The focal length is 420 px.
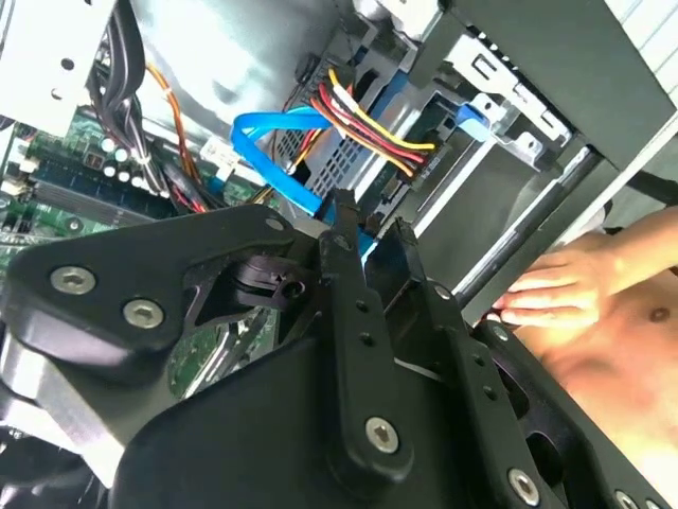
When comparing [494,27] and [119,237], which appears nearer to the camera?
[119,237]

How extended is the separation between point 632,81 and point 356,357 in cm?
18.5

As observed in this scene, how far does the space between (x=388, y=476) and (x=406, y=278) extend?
0.072 meters

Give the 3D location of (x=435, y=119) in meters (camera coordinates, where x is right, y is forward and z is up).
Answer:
(0.044, 0.186, 0.059)

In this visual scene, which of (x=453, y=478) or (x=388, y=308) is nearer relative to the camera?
(x=453, y=478)

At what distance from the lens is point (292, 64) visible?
29.6 cm

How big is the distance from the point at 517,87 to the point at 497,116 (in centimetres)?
1.9

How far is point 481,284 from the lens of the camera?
9.01 inches

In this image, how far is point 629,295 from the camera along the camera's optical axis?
2.431 feet

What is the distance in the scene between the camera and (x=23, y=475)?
0.930ft

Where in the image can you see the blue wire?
[273, 121]

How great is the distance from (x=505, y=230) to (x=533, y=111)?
65 mm

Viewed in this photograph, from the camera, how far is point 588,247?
52.6cm

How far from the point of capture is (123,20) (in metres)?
0.148

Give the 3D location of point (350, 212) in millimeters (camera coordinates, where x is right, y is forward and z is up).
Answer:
(4, 138, 13)

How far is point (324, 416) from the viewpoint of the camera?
0.068m

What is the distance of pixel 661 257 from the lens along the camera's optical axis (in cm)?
52.3
